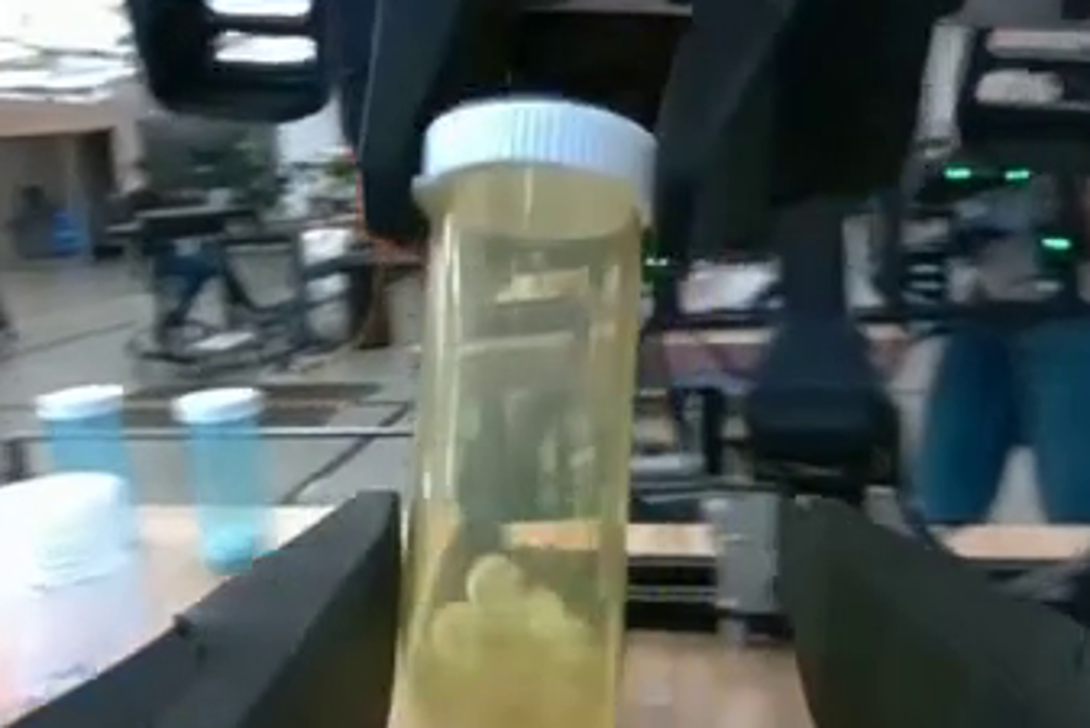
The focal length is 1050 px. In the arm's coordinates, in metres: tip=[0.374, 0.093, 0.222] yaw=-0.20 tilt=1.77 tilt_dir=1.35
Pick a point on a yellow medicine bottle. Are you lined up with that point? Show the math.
Yellow medicine bottle: pixel (512, 474)
Where the gripper would land if lowered vertically: (615, 547)
Offset right in the image ~ -0.010 m
Offset up in the image ~ -0.006 m (as if seen from straight overhead; perspective puts the point's pixel above the landing spot)
Image right, in the arm's axes = (cos(yaw), sin(yaw)) = (cos(-0.20), sin(-0.20)) = (0.980, -0.199)
Image up, in the arm's axes = (-sin(yaw), cos(yaw)) = (0.199, 0.980)
Move = offset right * image right + offset up * image up = -0.010 * (0.980, -0.199) + (-0.006) * (0.199, 0.980) = (-0.011, -0.004) m
Goal = tip + move = (0.374, 0.093) + (-0.011, -0.004) = (0.363, 0.089) m
Length of the move = sqrt((-0.011)**2 + (-0.004)**2) = 0.012 m
Lined up (within 0.02 m)? 0.012 < 0.02, so yes
